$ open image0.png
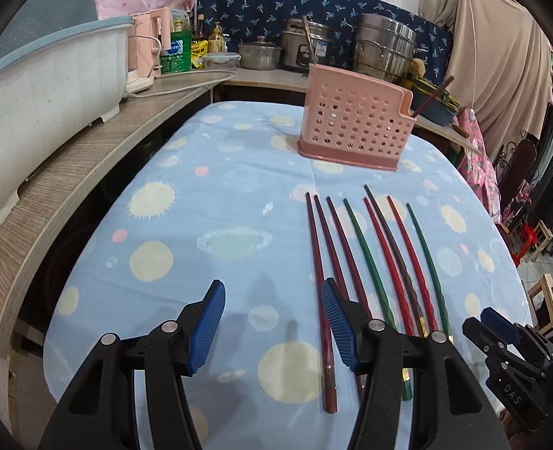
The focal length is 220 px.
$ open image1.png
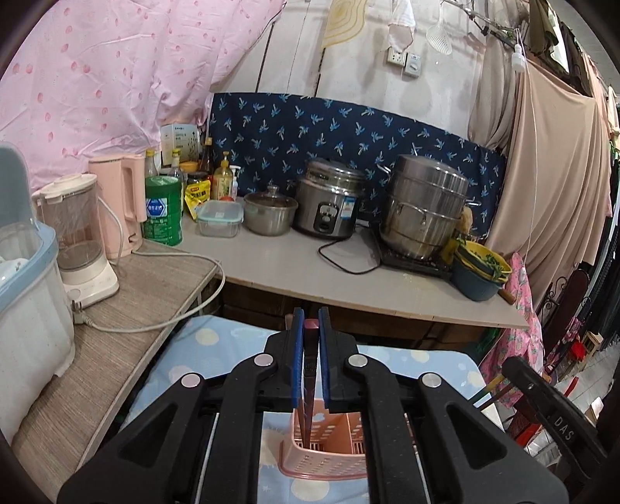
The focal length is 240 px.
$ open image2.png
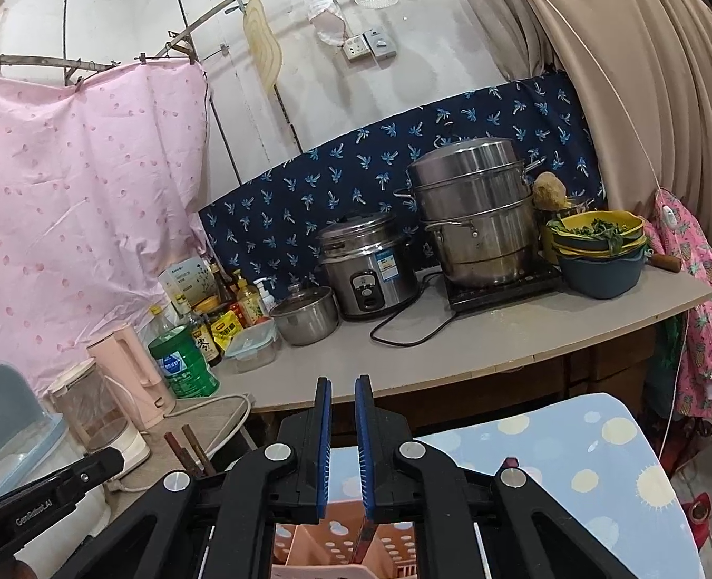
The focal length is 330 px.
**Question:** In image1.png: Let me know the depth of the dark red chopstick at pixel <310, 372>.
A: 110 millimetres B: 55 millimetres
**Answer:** A

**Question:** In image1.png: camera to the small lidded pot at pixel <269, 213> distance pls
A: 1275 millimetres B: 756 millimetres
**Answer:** B

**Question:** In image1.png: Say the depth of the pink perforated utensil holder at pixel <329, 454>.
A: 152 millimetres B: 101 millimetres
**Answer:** A

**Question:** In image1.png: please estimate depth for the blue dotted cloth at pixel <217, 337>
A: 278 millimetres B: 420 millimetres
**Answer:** B

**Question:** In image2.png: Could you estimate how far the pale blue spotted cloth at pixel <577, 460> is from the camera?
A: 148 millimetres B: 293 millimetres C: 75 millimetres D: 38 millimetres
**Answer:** B

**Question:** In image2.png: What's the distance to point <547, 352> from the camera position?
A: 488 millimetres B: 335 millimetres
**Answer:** A

